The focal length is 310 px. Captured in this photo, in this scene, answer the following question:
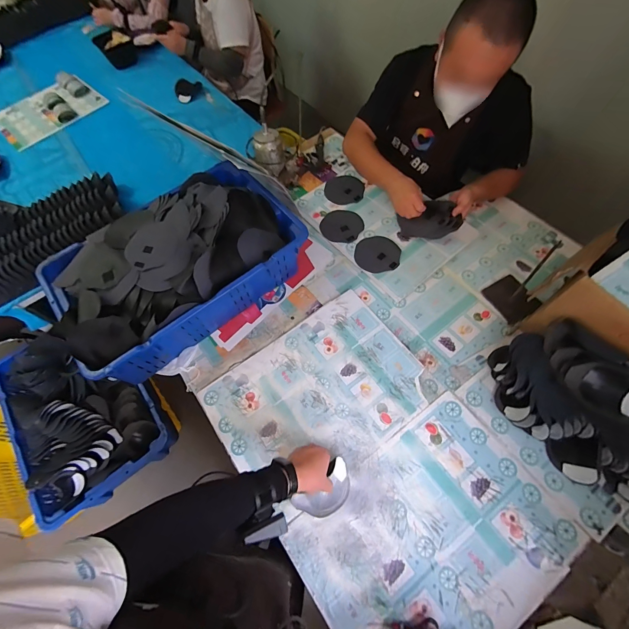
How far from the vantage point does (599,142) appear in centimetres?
144.9

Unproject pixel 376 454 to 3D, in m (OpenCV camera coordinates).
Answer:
(0.149, 0.341, 0.745)

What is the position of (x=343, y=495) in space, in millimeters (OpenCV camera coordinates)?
(65, 411, 695)

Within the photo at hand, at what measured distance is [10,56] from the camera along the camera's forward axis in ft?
5.94

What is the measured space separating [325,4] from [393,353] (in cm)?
253.9

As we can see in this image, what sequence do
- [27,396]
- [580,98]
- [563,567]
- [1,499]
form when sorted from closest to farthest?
1. [563,567]
2. [27,396]
3. [1,499]
4. [580,98]

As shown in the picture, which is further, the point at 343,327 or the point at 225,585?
the point at 343,327

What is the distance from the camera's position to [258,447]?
2.520 feet

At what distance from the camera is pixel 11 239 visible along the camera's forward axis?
1.01 m

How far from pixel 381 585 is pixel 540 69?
225.4 centimetres

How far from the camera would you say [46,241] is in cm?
101.3

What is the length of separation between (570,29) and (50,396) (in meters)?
2.60

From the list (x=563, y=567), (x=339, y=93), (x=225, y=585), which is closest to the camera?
(x=225, y=585)

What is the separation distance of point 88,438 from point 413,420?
1.03 m

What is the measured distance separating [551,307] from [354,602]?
787 mm

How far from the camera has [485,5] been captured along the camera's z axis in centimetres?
70.4

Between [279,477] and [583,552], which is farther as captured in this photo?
[583,552]

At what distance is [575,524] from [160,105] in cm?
215.5

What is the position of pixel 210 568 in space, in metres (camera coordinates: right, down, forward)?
(-0.152, 0.370, 0.441)

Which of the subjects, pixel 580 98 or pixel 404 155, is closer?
pixel 404 155

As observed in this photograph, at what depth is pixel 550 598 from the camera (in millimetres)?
633

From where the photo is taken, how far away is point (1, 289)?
984 millimetres

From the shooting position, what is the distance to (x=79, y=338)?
2.240 feet
